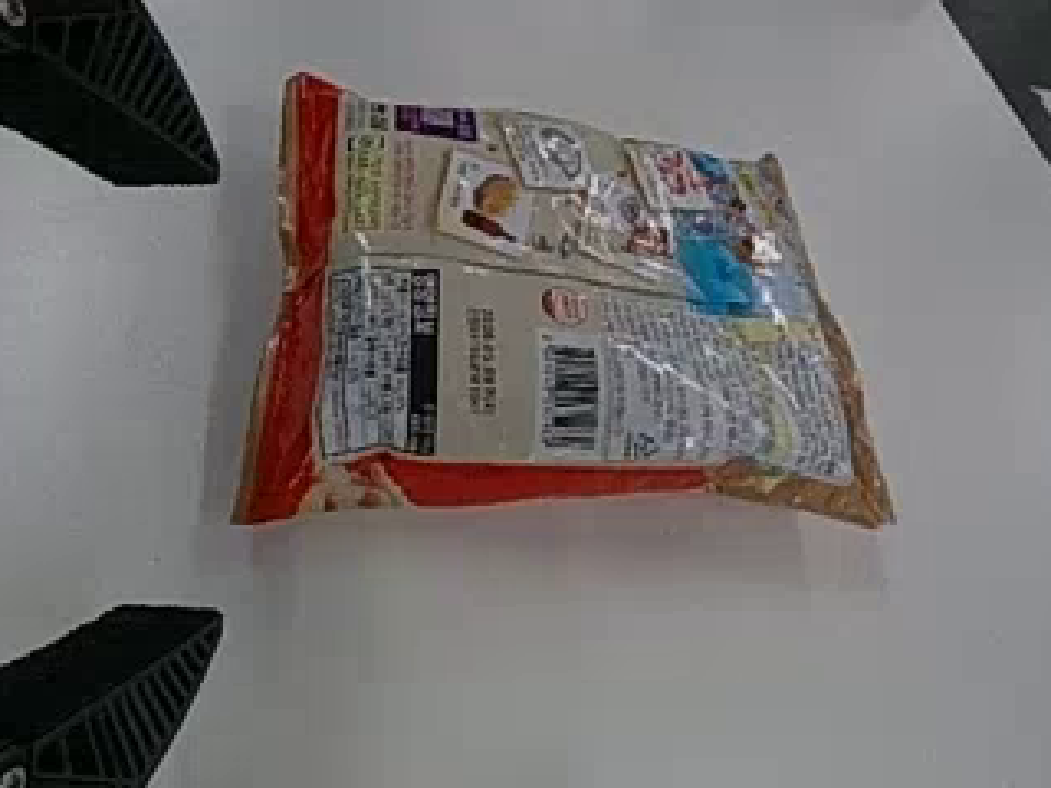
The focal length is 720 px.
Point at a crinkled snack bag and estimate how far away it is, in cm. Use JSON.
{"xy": [559, 336], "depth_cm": 22.3}
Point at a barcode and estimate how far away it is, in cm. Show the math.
Position in the image: (569, 425)
Edge pixels: (569, 450), (573, 345)
Size in the image = sqrt((573 - 569)^2 + (450 - 345)^2) = 105 px
Actual size: about 3.2 cm
Distance from the camera = focal length * actual size / size in the image = 720 * 3.2 / 105 = 21.9 cm
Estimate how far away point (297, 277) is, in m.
0.237
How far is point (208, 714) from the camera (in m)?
0.190
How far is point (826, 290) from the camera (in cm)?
34.5
